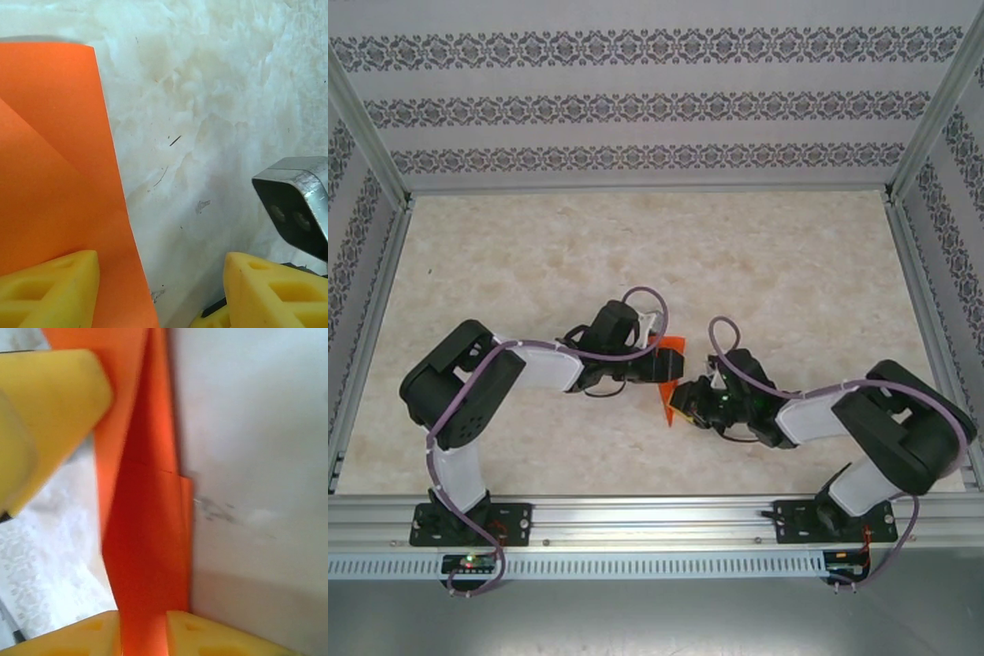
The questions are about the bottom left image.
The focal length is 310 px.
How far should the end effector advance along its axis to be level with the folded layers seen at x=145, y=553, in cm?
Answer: 1.0 cm in the pointing direction.
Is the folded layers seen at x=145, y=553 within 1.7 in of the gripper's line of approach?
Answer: Yes.
